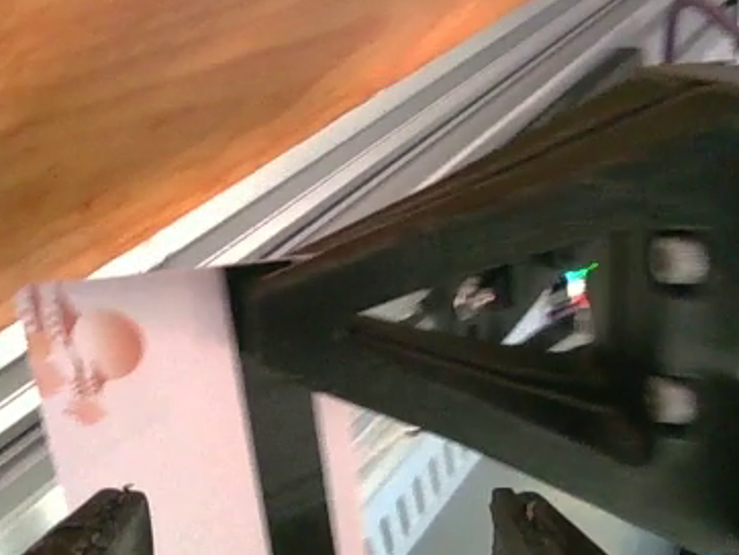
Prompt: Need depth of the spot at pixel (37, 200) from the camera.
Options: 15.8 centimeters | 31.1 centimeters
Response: 15.8 centimeters

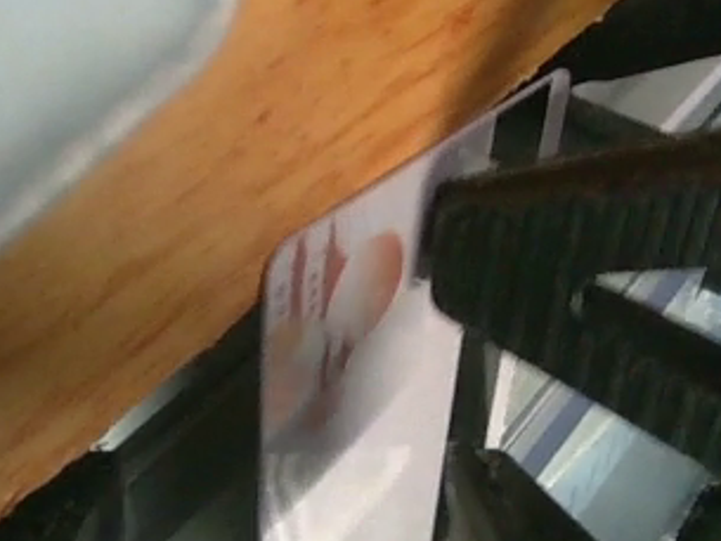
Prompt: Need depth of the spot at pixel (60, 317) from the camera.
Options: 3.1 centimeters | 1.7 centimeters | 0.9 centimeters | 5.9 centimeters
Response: 5.9 centimeters

